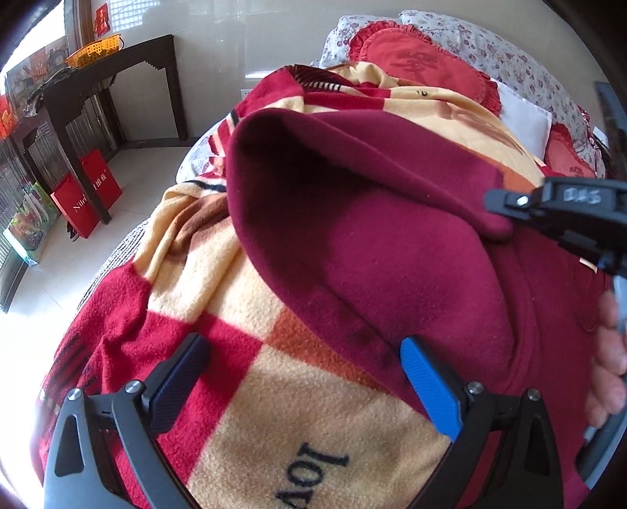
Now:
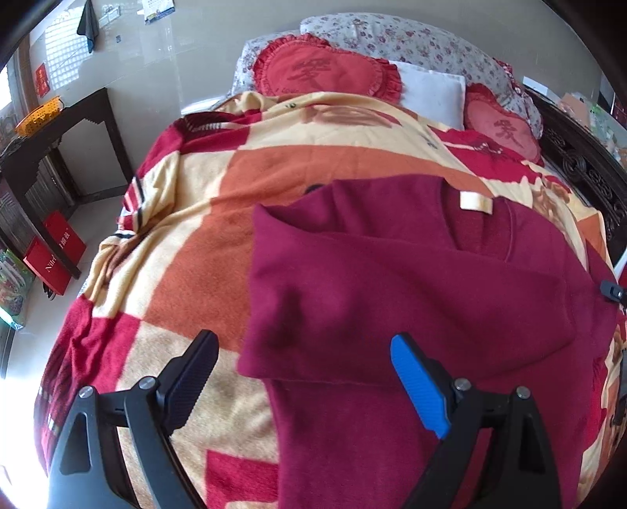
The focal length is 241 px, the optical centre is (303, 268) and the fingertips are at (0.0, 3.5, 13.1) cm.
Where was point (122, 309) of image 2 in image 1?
[213, 311]
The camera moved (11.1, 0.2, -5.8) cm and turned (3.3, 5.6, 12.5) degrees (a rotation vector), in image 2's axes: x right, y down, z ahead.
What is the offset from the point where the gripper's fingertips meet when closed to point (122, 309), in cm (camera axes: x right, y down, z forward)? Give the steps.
In image 1: (213, 311)
Lens distortion: too large to triangulate
Depth by eye ~ 16.8 cm
Right of the camera ~ -16.2 cm
Down from the camera ~ 3.7 cm
From the fingertips = (right, down, depth) - fingertips = (-16.2, 3.7, 16.8) - (0.0, 3.5, 13.1) = (-16.2, 0.2, 3.7) cm
Would the fingertips close on that exact spot? no
